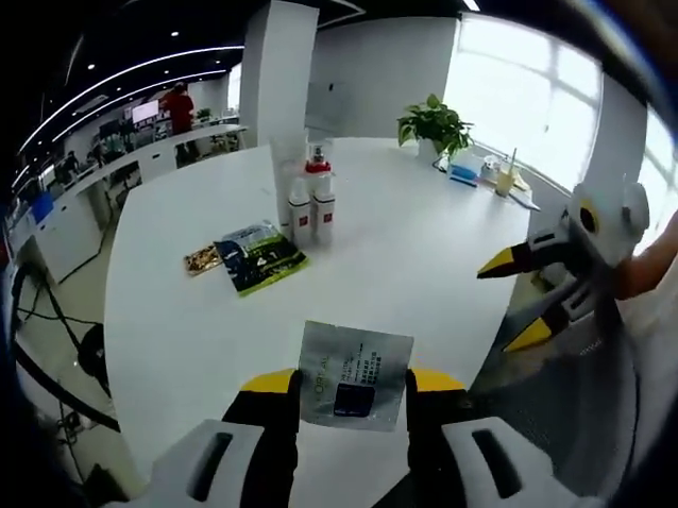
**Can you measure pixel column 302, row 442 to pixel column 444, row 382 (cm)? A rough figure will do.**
Roughly 14 centimetres in a straight line.

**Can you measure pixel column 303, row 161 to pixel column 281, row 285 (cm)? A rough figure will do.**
Roughly 18 centimetres in a straight line.

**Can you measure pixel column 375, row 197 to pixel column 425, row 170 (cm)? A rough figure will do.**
Roughly 46 centimetres in a straight line.

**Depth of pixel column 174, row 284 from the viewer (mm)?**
Estimated at 266 millimetres.

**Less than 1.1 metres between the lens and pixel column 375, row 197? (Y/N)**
Y

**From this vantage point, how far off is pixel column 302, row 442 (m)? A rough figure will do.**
Roughly 0.14 metres from the viewpoint.

